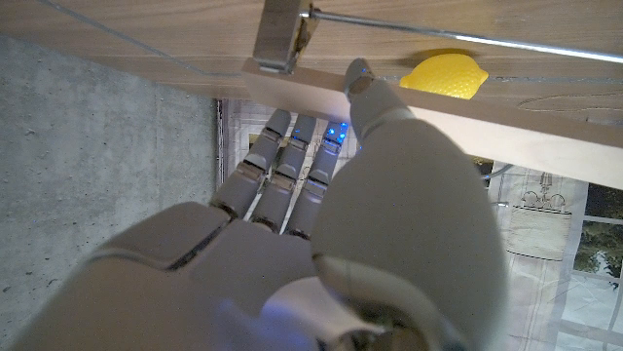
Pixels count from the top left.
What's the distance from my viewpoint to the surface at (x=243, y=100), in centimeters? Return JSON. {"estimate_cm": 70}
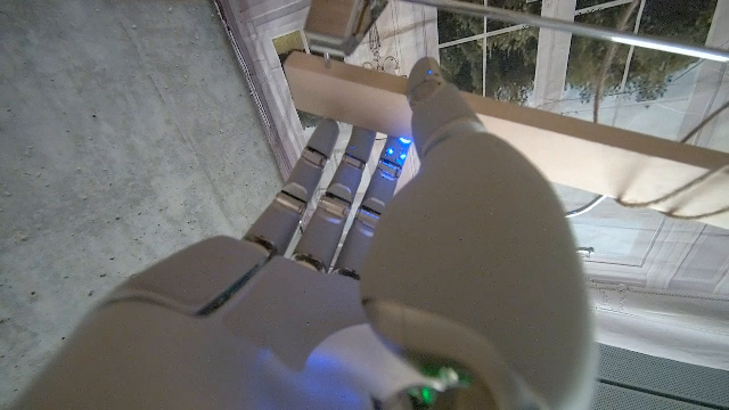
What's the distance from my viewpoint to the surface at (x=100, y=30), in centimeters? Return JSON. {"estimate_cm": 43}
